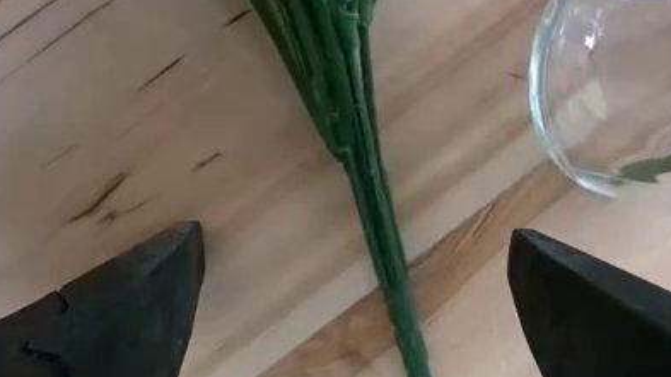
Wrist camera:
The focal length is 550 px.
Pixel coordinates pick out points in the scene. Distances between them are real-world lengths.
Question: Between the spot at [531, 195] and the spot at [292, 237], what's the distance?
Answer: Approx. 5.7 cm.

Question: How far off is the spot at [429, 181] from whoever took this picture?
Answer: Approx. 12.0 cm.

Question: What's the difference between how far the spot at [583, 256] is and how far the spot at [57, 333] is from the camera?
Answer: Approx. 3.2 cm.

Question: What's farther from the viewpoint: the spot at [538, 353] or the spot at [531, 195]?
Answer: The spot at [531, 195].

